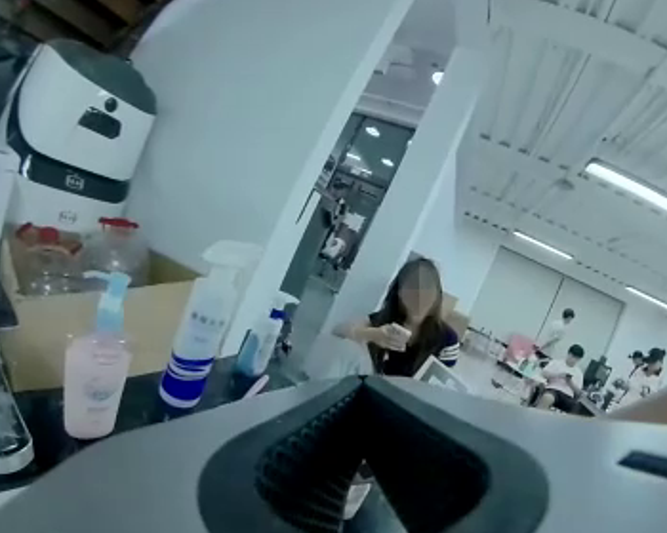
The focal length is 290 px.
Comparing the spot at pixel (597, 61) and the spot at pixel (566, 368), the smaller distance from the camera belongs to the spot at pixel (597, 61).
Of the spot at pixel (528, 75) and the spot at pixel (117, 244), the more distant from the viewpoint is the spot at pixel (528, 75).
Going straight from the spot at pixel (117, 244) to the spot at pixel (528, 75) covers two hundred seventy-nine centimetres.
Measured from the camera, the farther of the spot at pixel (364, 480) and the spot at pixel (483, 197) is the spot at pixel (483, 197).
